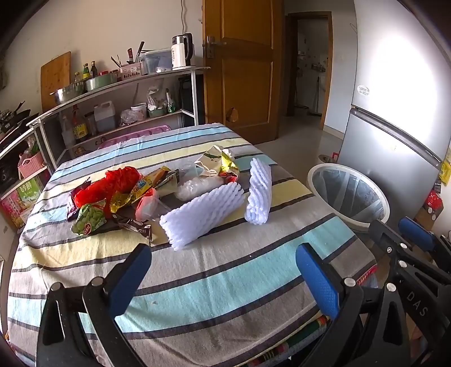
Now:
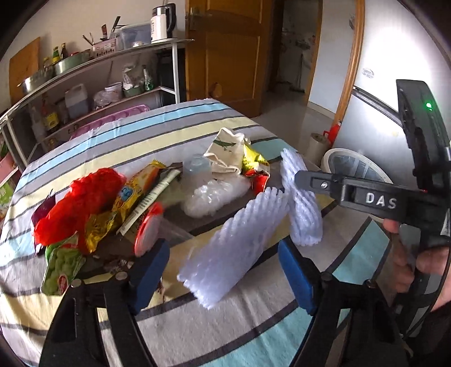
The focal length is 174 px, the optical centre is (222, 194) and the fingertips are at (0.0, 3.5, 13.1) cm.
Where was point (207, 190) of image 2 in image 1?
[190, 183]
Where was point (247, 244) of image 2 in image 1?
[206, 213]
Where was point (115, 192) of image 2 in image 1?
[134, 183]
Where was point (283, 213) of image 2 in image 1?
[239, 200]
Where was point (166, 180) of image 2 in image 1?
[168, 177]
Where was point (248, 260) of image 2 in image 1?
[206, 224]
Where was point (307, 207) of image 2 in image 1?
[257, 195]
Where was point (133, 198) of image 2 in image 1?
[145, 187]
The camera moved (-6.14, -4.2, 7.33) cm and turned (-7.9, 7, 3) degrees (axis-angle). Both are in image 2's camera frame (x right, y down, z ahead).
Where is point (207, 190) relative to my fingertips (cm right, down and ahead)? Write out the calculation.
In image 1: (190, 183)
Lens distortion: small
Without the rotation = (190, 183) rotated by (7.9, -7, -3) degrees = (165, 160)
Disparity in x = 165 - 207 = -42 px
Pixels from centre = 165 - 222 = -57 px
Depth = (focal length * move right - pixels from centre * move ahead) / disparity = (174 * (-6.14) - (-57) * 7.33) / (-42) = (-1068.36 - (-417.81)) / (-42) = -650.55 / (-42) = 15.5 cm
Right of the camera = (x - centre x) * depth / focal length = (207 - 222) * 15.5 / 174 = -1.3 cm
Down from the camera = (y - centre y) * depth / focal length = (190 - 194) * 15.5 / 174 = -0.4 cm
Offset = (right, down, depth) - fingertips = (-1.3, -0.4, 15.5) - (0.0, 3.5, 13.1) = (-1.3, -3.9, 2.4) cm
Between the fingers? no
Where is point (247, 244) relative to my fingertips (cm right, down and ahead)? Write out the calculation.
In image 1: (206, 213)
Lens distortion: small
Without the rotation = (206, 213) rotated by (7.9, -7, -3) degrees = (185, 190)
Disparity in x = 185 - 247 = -62 px
Pixels from centre = 185 - 222 = -37 px
Depth = (focal length * move right - pixels from centre * move ahead) / disparity = (174 * (-6.14) - (-37) * 7.33) / (-62) = (-1068.36 - (-271.21)) / (-62) = -797.15 / (-62) = 12.9 cm
Right of the camera = (x - centre x) * depth / focal length = (247 - 222) * 12.9 / 174 = 1.9 cm
Down from the camera = (y - centre y) * depth / focal length = (244 - 194) * 12.9 / 174 = 3.7 cm
Offset = (right, down, depth) - fingertips = (1.9, 3.7, 12.9) - (0.0, 3.5, 13.1) = (1.9, 0.2, -0.2) cm
Between the fingers? yes
